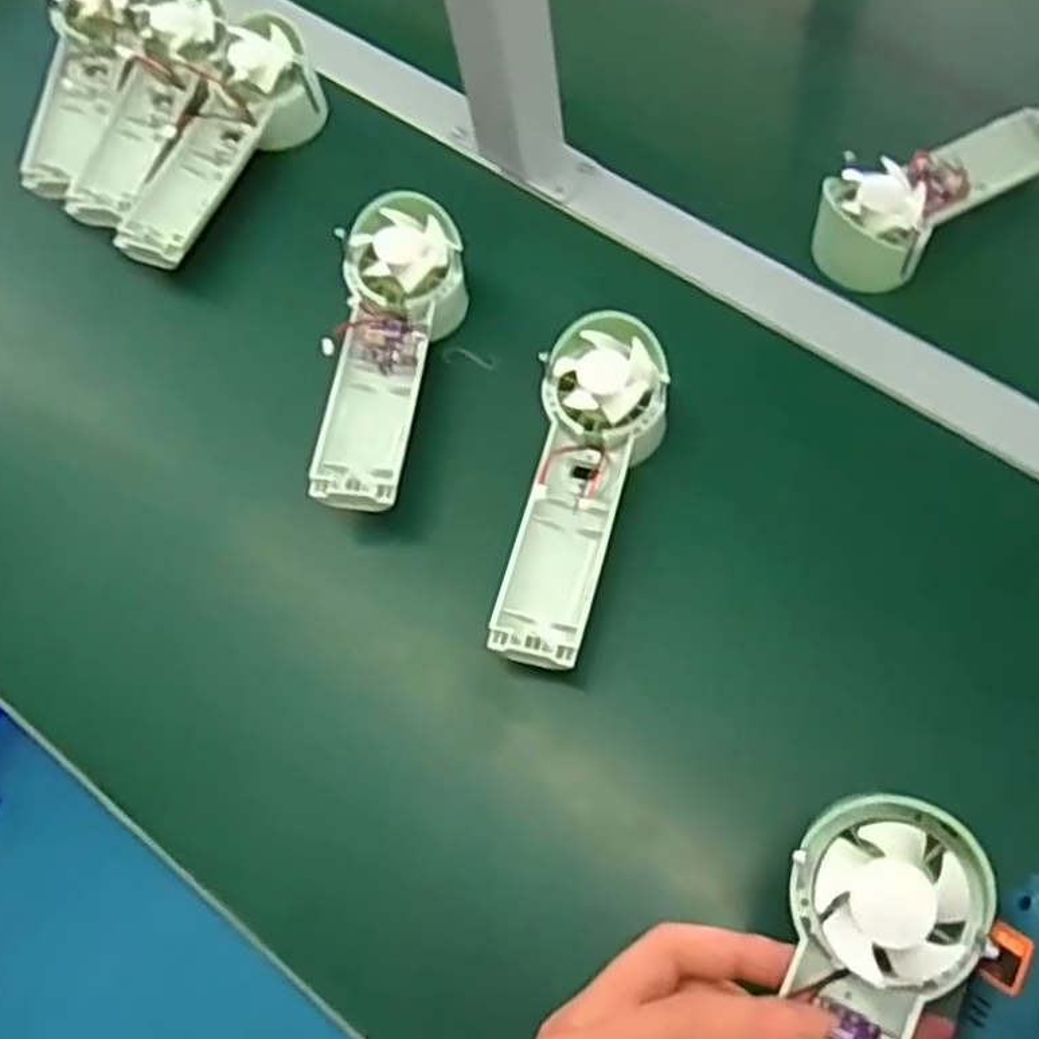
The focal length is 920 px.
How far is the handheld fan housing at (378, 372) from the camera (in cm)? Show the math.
Edges: (416, 191), (364, 513)
Physical size ≈ 17.1 cm
Size in the image = √((416 − 364)² + (513 − 191)²) = 326 px
Depth = focal length × physical size ÷ size in the image = 920 × 17.1 ÷ 326 = 48.3 cm
